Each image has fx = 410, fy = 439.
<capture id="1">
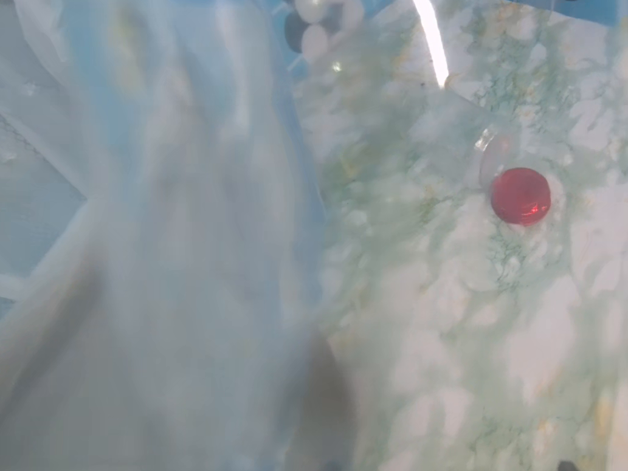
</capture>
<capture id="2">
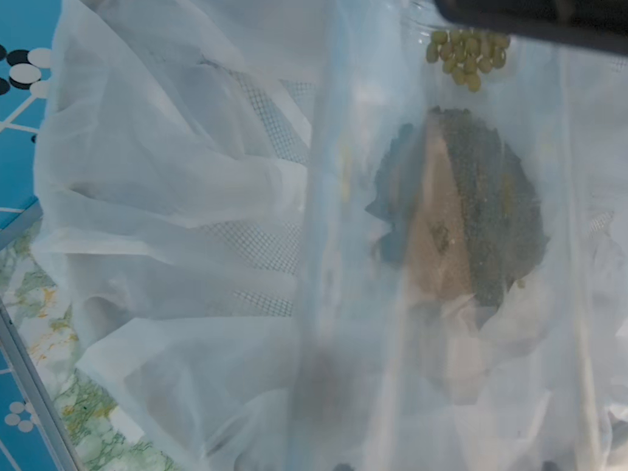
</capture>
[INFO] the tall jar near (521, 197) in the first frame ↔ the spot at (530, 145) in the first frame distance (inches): 3.4
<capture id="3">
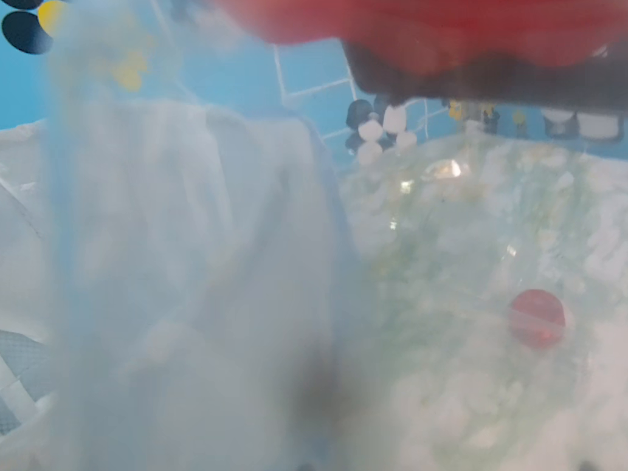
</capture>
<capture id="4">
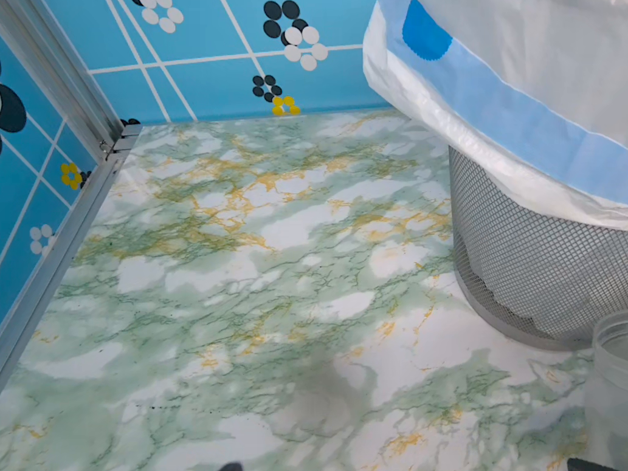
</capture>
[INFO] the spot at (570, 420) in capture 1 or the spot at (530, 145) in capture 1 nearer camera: spot at (570, 420) in capture 1
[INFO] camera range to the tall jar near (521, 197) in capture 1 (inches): 14.9
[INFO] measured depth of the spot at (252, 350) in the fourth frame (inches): 15.2
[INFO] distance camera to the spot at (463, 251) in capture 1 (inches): 14.9
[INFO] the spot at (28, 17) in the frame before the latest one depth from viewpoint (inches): 18.9
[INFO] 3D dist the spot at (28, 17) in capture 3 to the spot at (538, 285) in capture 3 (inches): 22.4
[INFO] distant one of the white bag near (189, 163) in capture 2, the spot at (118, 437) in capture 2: spot at (118, 437) in capture 2
